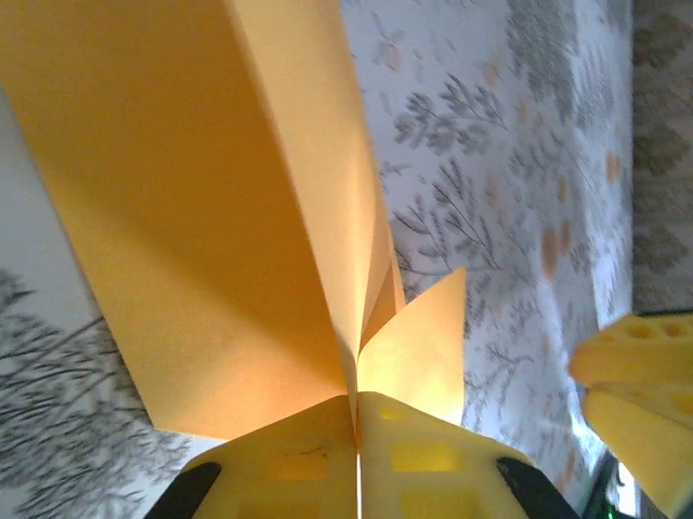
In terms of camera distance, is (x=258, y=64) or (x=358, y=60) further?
(x=358, y=60)

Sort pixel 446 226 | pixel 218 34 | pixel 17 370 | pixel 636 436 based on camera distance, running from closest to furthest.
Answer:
pixel 17 370, pixel 218 34, pixel 636 436, pixel 446 226

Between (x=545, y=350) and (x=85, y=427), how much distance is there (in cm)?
29.6

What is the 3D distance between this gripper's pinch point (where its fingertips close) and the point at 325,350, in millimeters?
32

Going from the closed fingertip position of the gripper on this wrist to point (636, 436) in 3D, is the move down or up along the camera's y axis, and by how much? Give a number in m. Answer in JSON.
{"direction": "down", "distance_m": 0.024}

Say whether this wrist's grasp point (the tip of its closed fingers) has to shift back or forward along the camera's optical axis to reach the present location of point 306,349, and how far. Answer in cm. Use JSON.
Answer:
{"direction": "forward", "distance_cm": 2.7}

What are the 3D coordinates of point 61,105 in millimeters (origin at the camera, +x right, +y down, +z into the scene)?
(-55, -30, 80)

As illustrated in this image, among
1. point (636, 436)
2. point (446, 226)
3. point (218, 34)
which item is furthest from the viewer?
point (446, 226)

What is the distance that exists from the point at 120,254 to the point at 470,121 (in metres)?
0.173

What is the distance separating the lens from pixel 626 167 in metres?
0.516

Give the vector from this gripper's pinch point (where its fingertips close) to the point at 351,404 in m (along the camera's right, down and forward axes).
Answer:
(-0.002, -0.006, -0.010)

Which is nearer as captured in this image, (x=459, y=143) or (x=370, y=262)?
(x=370, y=262)

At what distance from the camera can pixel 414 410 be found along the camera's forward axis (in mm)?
80

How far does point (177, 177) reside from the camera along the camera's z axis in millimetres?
96

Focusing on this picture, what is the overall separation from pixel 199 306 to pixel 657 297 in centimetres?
70.3

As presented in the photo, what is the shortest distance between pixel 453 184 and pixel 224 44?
0.407 ft

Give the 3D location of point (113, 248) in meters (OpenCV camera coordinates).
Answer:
(-0.050, -0.003, 0.088)

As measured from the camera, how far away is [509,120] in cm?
24.2

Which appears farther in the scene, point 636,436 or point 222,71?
point 636,436

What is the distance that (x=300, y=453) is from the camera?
0.071 m

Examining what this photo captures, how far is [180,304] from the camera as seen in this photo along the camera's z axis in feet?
0.324

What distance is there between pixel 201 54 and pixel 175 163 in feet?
0.086

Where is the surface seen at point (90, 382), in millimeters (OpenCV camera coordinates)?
(-54, 25, 86)

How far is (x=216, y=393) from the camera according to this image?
10.6 centimetres

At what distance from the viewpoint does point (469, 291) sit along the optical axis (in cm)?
21.2

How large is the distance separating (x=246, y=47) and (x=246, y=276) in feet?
0.190

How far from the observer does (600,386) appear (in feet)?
0.486
